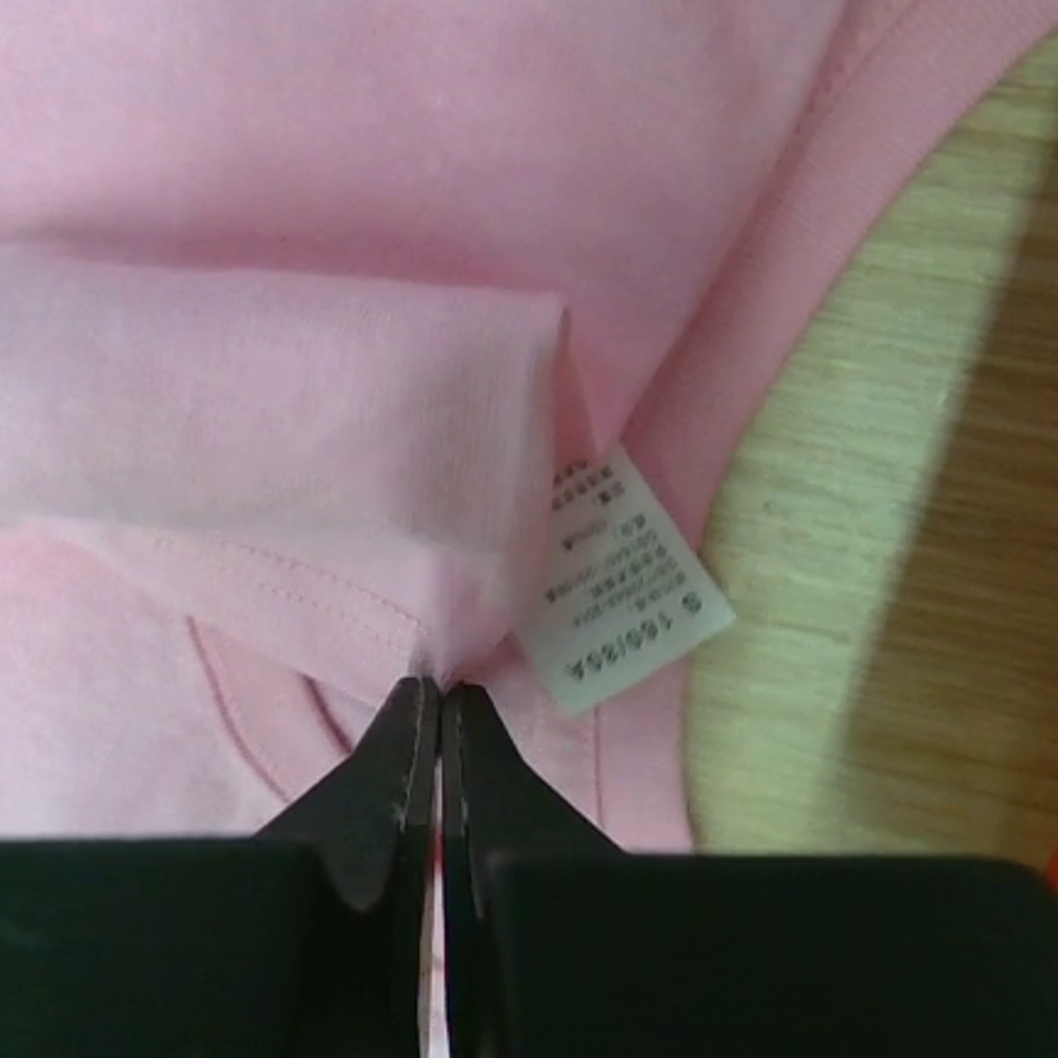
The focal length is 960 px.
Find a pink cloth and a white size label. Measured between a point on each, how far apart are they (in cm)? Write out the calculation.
Pink cloth: pixel (141, 354), depth: about 11.5 cm
White size label: pixel (632, 600), depth: about 14.5 cm
Gap across the image: about 7.1 cm
Depth gap = 14.5 - 11.5 = 3.0 cm
Straight-line distance = sqrt(gap across the image^2 + depth gap^2) = sqrt(7.1^2 + 3.0^2) = 7.7 cm
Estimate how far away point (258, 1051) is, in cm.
3.2
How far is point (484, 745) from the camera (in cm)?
11.1
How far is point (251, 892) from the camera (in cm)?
3.3
